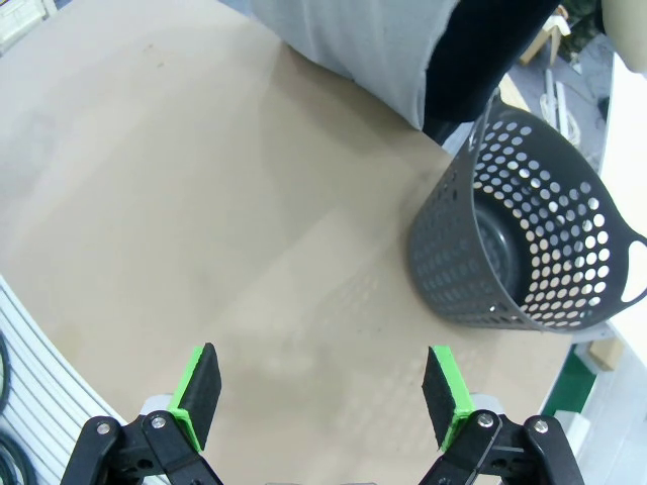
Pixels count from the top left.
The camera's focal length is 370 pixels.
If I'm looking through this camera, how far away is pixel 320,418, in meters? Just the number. 0.414
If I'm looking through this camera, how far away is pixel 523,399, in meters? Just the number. 0.468
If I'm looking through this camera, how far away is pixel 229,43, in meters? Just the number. 0.540
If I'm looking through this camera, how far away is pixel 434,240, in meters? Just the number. 0.381
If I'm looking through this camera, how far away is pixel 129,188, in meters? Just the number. 0.443
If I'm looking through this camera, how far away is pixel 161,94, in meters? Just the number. 0.490
